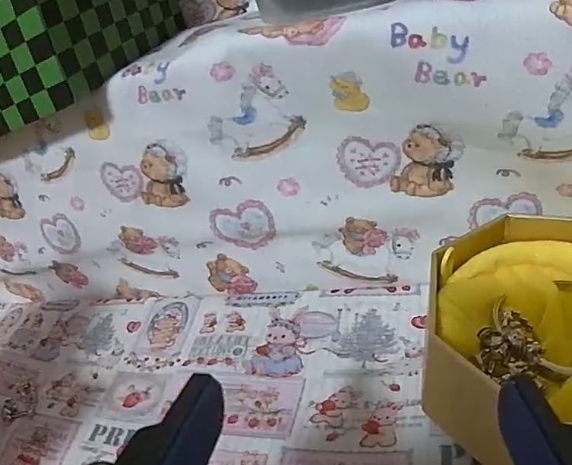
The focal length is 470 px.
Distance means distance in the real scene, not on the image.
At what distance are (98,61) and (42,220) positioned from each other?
0.118 meters

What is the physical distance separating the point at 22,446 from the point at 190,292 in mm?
144

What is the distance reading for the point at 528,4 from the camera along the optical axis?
0.144 metres

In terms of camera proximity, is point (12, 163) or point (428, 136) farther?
point (12, 163)

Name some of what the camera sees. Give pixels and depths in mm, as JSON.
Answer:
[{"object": "green checkered tissue box", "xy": [24, 27], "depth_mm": 176}]

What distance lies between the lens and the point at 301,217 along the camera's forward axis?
22.9cm

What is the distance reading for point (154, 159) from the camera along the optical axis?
229 millimetres

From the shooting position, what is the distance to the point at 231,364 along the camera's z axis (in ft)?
0.746

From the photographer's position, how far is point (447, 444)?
0.155 meters

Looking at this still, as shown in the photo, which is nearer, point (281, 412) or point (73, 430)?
point (281, 412)

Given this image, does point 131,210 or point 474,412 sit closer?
point 474,412

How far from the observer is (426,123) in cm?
18.5

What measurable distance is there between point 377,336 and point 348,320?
0.063 ft

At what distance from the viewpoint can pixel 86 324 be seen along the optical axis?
0.293 meters

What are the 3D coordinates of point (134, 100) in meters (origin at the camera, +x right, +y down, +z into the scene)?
(-0.075, -0.064, 0.212)

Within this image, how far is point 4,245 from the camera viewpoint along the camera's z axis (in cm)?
30.2

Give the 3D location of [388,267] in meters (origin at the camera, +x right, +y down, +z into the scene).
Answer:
(0.053, 0.018, 0.236)

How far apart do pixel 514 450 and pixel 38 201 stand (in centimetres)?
28.7
